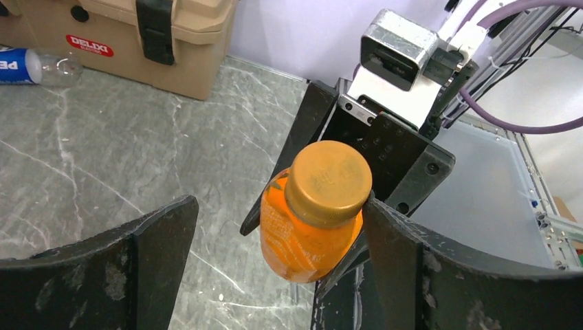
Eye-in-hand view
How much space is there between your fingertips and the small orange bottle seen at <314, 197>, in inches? 0.9
